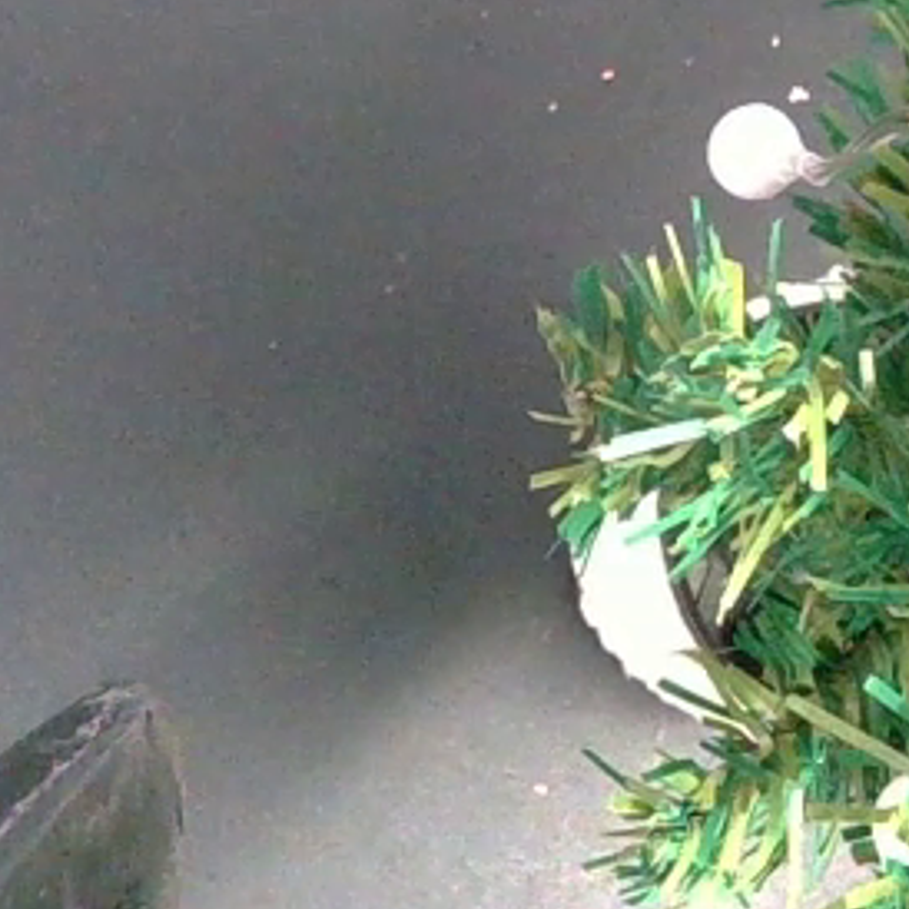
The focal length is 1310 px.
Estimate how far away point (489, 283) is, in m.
0.34
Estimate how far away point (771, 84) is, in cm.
39.0
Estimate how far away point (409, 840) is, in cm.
29.9
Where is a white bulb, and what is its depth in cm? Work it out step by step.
Location: (758, 150)
Opposite edges: (722, 181), (794, 123)
Size in the image = sqrt((794 - 722)^2 + (181 - 123)^2) = 92 px
Actual size: about 1.5 cm
Depth = focal length * actual size / size in the image = 1310 * 1.5 / 92 = 21.4 cm
